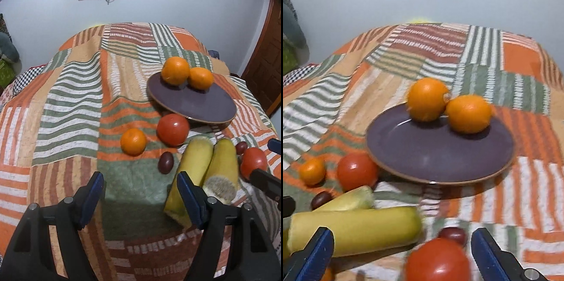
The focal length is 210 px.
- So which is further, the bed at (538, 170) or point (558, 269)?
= bed at (538, 170)
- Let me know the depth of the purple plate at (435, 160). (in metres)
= 0.249
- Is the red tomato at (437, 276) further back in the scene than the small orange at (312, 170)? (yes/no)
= No
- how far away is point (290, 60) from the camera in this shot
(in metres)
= 1.322
